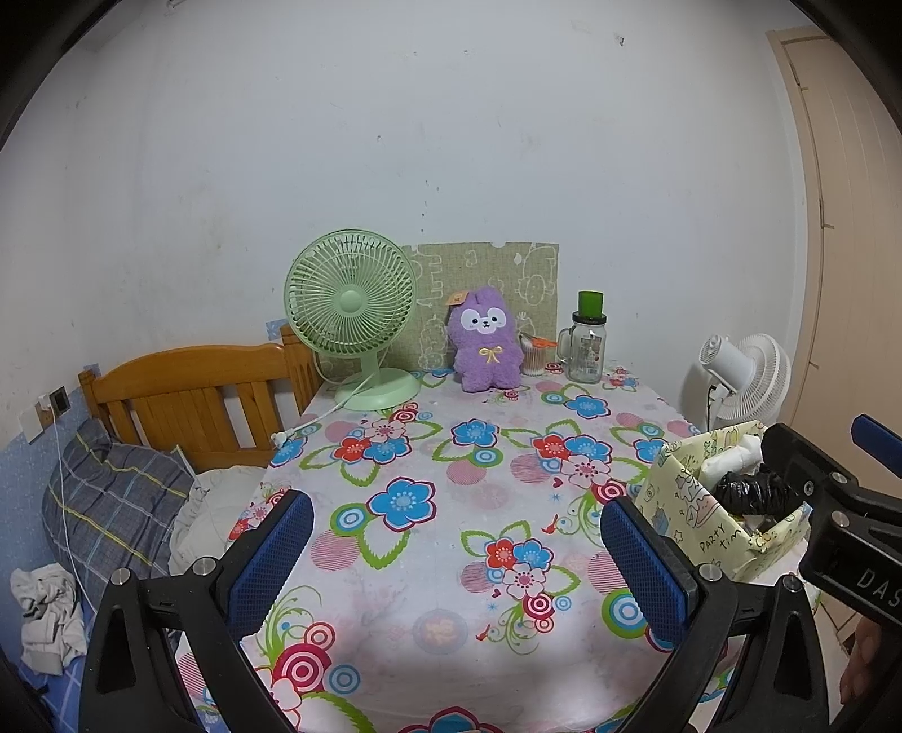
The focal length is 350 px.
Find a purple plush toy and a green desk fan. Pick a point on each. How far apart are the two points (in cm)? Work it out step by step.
Purple plush toy: at (480, 324), depth ≈ 67.4 cm
Green desk fan: at (349, 286), depth ≈ 49.3 cm
Difference in the image plane ≈ 21.3 cm
Depth difference = 67.4 - 49.3 = 18.1 cm
Straight-line distance = √(difference in the image plane² + depth difference²) = √(21.3² + 18.1²) = 28.0 cm
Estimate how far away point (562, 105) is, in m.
0.56
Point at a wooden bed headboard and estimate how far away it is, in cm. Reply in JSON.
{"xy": [173, 390], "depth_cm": 71.4}
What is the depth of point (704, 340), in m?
0.82
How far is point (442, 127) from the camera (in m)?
0.58
